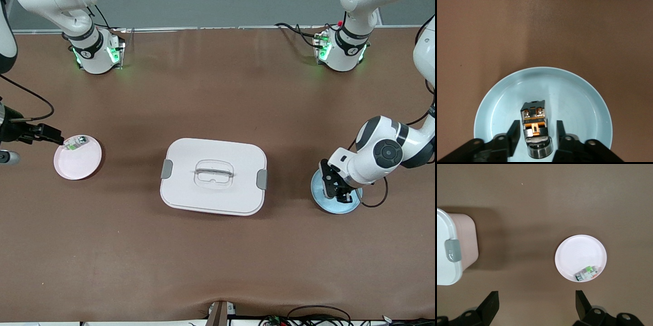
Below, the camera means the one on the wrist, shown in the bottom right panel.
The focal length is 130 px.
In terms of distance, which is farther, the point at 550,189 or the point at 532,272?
the point at 532,272

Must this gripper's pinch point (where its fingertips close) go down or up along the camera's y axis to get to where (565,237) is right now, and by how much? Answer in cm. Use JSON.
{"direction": "up", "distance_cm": 8.8}

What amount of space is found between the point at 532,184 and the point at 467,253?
0.322 metres

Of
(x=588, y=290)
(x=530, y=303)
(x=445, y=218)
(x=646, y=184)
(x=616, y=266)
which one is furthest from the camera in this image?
(x=530, y=303)

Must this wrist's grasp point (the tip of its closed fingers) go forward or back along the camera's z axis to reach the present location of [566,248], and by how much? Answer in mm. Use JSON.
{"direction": "forward", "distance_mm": 319}

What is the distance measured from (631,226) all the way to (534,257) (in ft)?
1.190

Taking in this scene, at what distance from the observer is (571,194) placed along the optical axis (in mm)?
438

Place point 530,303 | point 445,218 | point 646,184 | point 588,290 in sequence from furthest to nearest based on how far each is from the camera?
point 530,303 → point 588,290 → point 646,184 → point 445,218

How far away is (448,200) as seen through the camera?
1.602ft

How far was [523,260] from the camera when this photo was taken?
0.520m

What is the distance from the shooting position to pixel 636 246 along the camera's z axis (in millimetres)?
459

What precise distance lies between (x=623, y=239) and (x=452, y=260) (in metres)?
0.553

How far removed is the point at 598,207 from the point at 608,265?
216 millimetres

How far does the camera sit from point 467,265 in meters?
0.452

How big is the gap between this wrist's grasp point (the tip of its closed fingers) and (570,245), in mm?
336

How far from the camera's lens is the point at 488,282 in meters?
0.566

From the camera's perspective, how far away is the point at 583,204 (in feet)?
1.453

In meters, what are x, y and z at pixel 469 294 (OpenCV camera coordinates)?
(-0.351, 0.226, 0.594)

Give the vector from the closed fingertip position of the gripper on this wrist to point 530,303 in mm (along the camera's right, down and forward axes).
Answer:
(-55, 193, 405)

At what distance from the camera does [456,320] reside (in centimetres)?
10.5

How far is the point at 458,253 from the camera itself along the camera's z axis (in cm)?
37.7

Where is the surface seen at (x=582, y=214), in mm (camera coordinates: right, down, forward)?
(125, -109, 451)

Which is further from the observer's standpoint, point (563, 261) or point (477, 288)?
point (477, 288)

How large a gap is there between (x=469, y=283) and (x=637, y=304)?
71.2 centimetres

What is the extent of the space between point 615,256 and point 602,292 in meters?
0.154

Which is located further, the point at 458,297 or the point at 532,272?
the point at 458,297

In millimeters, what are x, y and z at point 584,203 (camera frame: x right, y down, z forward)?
(133, -143, 441)
